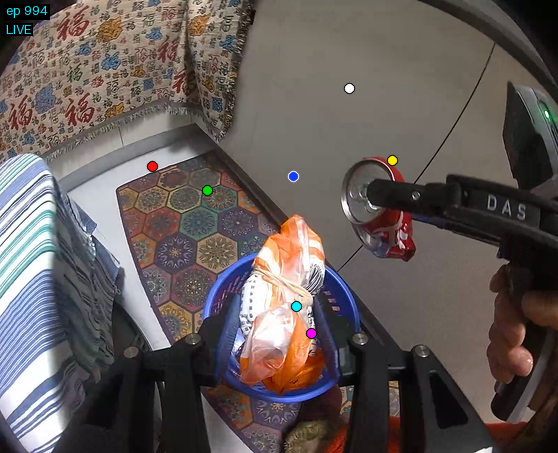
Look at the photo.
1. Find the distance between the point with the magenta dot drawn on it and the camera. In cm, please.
9.9
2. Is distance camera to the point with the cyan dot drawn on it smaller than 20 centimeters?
yep
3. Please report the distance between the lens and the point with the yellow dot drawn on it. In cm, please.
31.6
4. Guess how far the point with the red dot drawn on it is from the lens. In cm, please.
78.2
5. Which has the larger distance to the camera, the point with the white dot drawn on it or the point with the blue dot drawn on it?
point with the blue dot drawn on it
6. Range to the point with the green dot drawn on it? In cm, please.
76.4
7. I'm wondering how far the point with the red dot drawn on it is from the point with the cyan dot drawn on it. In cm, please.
94.4
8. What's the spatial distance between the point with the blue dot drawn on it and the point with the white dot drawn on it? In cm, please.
27.2
